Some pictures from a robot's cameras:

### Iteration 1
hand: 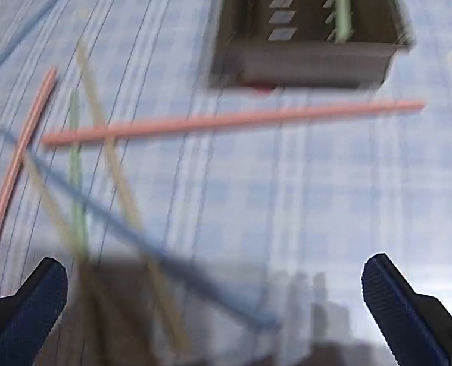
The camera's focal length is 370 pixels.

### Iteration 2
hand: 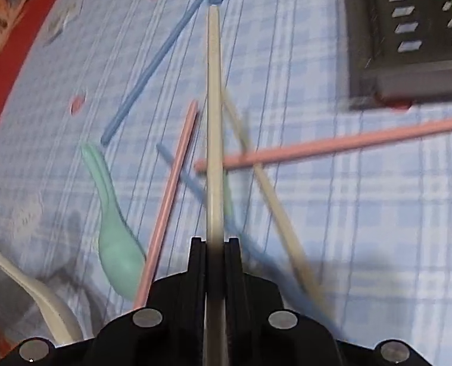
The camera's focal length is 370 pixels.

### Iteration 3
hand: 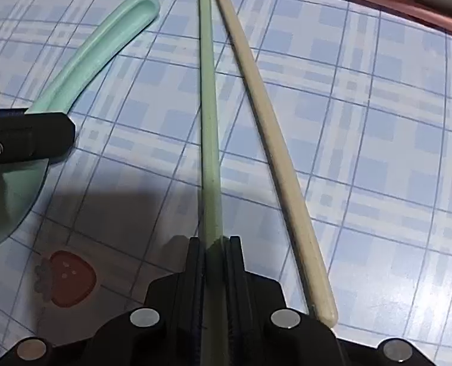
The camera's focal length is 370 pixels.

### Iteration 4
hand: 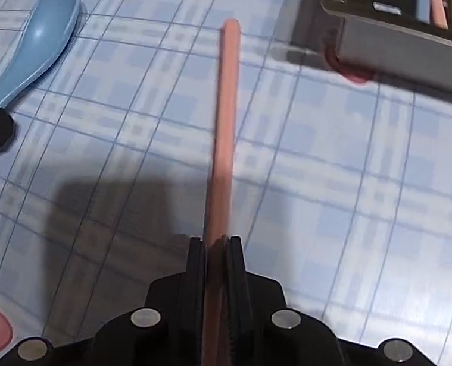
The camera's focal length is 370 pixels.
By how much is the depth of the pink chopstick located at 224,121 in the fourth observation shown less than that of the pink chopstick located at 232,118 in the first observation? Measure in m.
0.051 meters
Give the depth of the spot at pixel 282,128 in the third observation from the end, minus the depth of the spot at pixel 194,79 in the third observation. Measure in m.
0.075 meters
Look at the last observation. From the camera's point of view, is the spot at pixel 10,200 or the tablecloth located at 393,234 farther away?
The spot at pixel 10,200
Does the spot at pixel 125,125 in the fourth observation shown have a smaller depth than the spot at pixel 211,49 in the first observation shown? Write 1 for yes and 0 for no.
1
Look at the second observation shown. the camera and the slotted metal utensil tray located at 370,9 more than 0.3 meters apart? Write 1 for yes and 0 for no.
0
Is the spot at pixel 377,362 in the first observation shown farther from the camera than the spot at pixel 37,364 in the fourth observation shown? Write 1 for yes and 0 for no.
1
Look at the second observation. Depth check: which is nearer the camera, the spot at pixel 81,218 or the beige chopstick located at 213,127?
The beige chopstick located at 213,127
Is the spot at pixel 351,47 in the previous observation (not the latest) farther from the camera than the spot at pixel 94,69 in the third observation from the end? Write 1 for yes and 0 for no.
0
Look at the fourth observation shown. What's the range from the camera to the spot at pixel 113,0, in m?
0.178 meters
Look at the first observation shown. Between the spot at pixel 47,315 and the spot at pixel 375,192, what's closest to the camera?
The spot at pixel 47,315
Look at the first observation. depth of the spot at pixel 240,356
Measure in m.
0.155 meters
